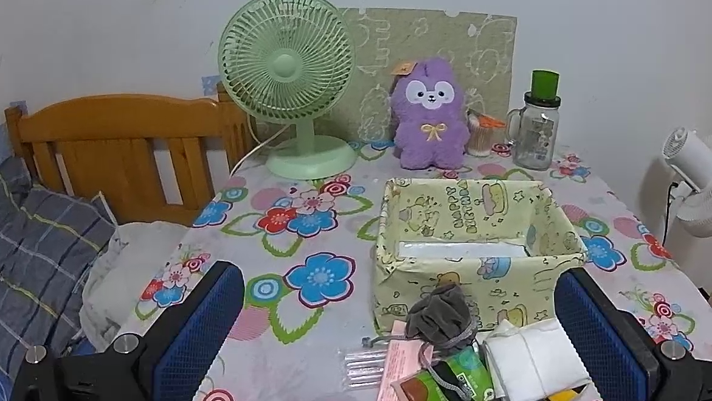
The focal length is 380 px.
If a pointer moved straight across the picture from left to right, would it pass the green desk fan seen at (287, 46) before the purple plush toy seen at (428, 98)? yes
Suppose someone mistakenly exchanged the positions of the green desk fan seen at (287, 46) and the purple plush toy seen at (428, 98). Would the green desk fan seen at (287, 46) end up on the left or right of the purple plush toy seen at (428, 98) from this camera's view? right
